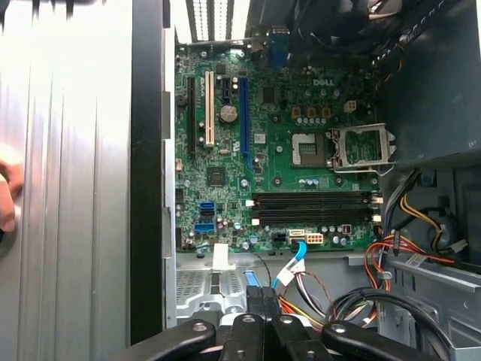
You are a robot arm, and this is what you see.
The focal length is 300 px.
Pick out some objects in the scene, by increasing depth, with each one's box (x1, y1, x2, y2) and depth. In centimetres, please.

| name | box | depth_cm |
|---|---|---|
| black cable bundle | [326, 287, 454, 360] | 24.8 |
| black cable bundle | [294, 275, 325, 318] | 32.4 |
| black cable bundle | [383, 169, 421, 238] | 34.4 |
| green computer motherboard | [176, 47, 380, 252] | 35.0 |
| black cable bundle | [392, 207, 446, 230] | 36.9 |

